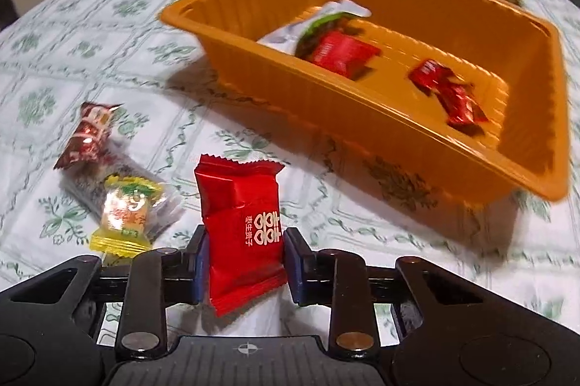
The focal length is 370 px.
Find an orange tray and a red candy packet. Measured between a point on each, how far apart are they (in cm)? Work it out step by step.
Orange tray: pixel (494, 44), depth ~ 27.0 cm
Red candy packet: pixel (339, 53), depth ~ 25.9 cm
Gap across the image ~ 15.9 cm
Depth gap = 27.0 - 25.9 = 1.1 cm
Total distance = sqrt(gap across the image**2 + depth gap**2) = sqrt(15.9**2 + 1.1**2) = 15.9 cm
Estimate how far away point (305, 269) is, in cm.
9.5
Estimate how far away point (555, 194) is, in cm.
12.8
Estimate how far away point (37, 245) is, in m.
0.202
